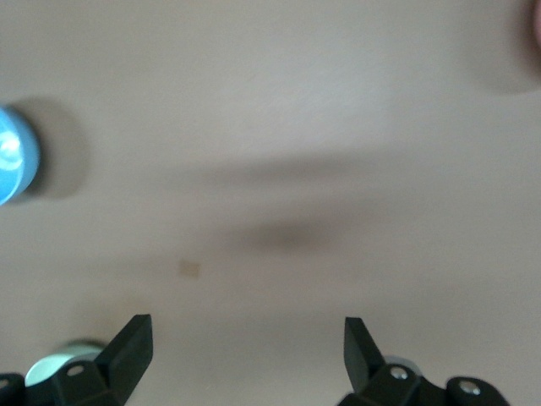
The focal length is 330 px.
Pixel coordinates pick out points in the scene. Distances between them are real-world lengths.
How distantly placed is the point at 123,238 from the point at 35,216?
0.428 ft

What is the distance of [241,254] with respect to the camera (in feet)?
1.442

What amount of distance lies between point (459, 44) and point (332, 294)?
0.336m

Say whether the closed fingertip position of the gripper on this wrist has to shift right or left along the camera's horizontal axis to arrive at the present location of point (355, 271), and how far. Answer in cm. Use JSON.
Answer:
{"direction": "right", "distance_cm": 12.0}

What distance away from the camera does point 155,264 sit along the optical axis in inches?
17.86

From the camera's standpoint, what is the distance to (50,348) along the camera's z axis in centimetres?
49.9

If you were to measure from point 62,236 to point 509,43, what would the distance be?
60.8cm

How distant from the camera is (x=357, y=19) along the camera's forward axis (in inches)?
14.39

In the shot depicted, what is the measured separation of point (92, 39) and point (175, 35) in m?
0.104

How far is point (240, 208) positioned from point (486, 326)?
0.364 meters

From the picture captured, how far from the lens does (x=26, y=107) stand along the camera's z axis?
0.420 meters

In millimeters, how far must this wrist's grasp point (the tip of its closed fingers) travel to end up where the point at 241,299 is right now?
301

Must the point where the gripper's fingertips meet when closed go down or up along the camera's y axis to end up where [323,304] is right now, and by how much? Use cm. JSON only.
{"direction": "down", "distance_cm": 7.7}

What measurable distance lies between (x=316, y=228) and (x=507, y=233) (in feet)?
0.777

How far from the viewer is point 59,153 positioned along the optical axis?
1.410 ft

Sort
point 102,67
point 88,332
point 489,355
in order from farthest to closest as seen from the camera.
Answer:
point 88,332 → point 489,355 → point 102,67

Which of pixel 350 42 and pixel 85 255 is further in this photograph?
pixel 85 255

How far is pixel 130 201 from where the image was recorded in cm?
43.7

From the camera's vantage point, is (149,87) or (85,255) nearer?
(149,87)

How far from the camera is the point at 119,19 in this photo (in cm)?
38.7

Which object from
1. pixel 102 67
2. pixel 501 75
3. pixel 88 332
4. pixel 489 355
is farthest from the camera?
pixel 88 332

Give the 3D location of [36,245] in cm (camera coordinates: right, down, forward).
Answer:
(-33.7, 5.9, 46.3)

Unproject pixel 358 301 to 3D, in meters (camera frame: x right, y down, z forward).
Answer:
(0.116, 0.131, 0.440)

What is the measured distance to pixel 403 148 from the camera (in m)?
0.392

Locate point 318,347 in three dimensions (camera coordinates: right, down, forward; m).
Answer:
(0.065, 0.202, 0.461)

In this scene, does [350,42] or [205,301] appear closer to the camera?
[350,42]

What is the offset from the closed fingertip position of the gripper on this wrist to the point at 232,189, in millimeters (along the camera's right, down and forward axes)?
(-41, -78, 258)
